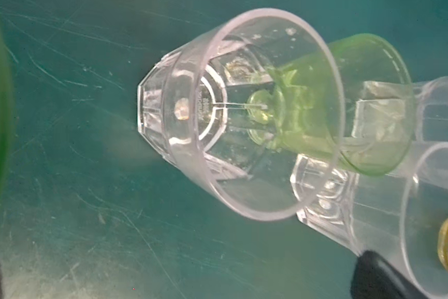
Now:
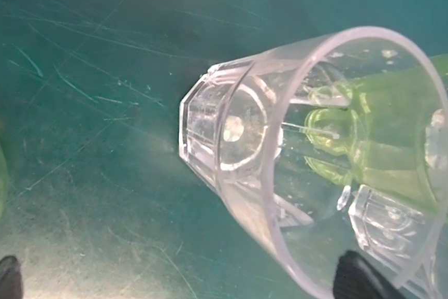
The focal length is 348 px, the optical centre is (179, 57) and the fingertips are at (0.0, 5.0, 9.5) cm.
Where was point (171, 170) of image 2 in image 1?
[131, 144]
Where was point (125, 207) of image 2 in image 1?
[91, 176]
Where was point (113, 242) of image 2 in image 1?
[81, 207]
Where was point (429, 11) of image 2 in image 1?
[350, 13]
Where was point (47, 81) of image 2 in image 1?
[22, 66]
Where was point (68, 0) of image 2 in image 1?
out of view
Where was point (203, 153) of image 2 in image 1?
[155, 123]
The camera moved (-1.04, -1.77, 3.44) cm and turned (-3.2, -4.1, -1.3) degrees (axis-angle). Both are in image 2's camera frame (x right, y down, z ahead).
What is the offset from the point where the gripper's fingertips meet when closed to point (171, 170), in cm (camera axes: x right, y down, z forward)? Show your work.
Same point in image 1: (131, 144)
Lens distortion: small
Without the rotation = (131, 144) rotated by (3.2, 4.1, 1.3) degrees = (155, 122)
Shift in y = 122 - 170 = -48 px
Pixels from centre = 122 - 57 = 65 px
Depth = (focal length × move down - pixels from centre × move ahead) / shift = (348 × (-1.77) - 65 × 3.44) / (-48) = (-615.96 - 223.6) / (-48) = -839.56 / (-48) = 17.5 cm
Right of the camera ≈ -0.4 cm
Down from the camera ≈ 5.3 cm
From the fingertips = (right, down, depth) - fingertips = (-0.4, 5.3, 17.5) - (0.0, 5.0, 9.5) = (-0.4, 0.3, 8.0) cm
Would the fingertips close on that exact spot? no
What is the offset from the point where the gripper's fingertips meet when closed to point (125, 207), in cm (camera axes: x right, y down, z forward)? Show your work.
Same point in image 1: (91, 176)
Lens distortion: small
Without the rotation = (91, 176) rotated by (3.2, 4.1, 1.3) degrees = (116, 151)
Shift in y = 151 - 207 = -56 px
Pixels from centre = 151 - 57 = 94 px
Depth = (focal length × move down - pixels from centre × move ahead) / shift = (348 × (-1.77) - 94 × 3.44) / (-56) = (-615.96 - 323.36) / (-56) = -939.32 / (-56) = 16.8 cm
Right of the camera ≈ -2.6 cm
Down from the camera ≈ 6.7 cm
From the fingertips = (right, down, depth) - fingertips = (-2.6, 6.7, 16.8) - (0.0, 5.0, 9.5) = (-2.6, 1.7, 7.3) cm
Would the fingertips close on that exact spot? no
